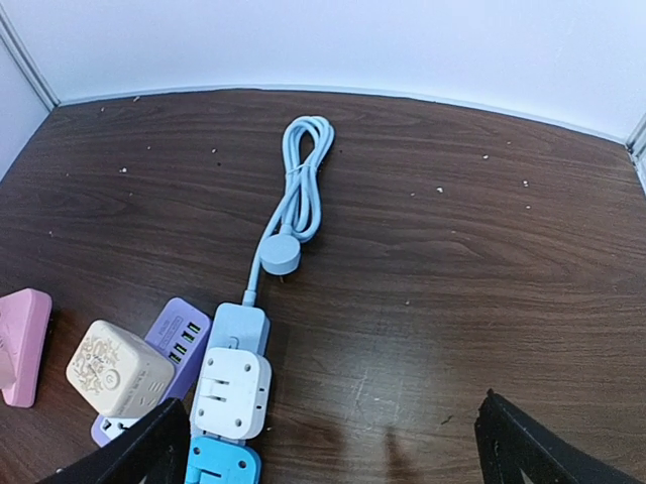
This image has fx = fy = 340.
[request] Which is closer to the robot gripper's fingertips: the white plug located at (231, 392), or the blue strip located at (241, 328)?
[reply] white plug
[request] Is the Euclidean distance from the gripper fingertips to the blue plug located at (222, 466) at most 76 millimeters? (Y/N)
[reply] N
